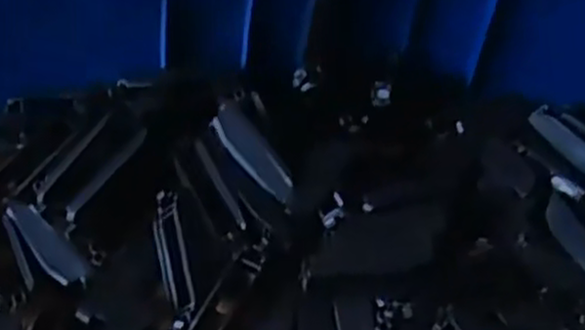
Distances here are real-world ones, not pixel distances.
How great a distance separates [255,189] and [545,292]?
15.5 centimetres

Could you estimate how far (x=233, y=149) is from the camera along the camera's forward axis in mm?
421

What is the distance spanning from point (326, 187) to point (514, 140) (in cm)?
14.5

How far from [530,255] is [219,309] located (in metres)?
0.164

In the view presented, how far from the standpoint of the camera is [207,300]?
0.366m

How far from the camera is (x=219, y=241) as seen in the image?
38.6 cm

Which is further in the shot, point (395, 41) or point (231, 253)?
point (395, 41)

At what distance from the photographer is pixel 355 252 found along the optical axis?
0.391 m

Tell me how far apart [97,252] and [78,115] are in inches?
3.93

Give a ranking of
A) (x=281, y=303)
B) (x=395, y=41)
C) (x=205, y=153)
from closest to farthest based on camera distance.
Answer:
(x=281, y=303) → (x=205, y=153) → (x=395, y=41)

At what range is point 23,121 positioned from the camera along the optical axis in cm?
45.1

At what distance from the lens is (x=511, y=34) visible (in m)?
0.502

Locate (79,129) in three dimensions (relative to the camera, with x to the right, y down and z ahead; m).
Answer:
(-0.123, -0.021, 0.438)

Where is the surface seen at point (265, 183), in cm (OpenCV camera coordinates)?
(-1.5, 1.0, 41.1)

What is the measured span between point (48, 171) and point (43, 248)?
0.054 meters

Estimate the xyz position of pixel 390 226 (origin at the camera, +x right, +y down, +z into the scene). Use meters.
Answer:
(0.050, 0.031, 0.401)

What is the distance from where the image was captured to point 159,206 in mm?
401

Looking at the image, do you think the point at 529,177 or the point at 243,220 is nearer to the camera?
the point at 243,220

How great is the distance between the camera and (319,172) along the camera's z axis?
42.0cm

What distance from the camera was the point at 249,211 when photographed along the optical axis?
0.399 meters

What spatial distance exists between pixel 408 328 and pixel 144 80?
213mm

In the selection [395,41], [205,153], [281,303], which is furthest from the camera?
[395,41]

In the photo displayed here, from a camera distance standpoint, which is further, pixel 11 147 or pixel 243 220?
pixel 11 147
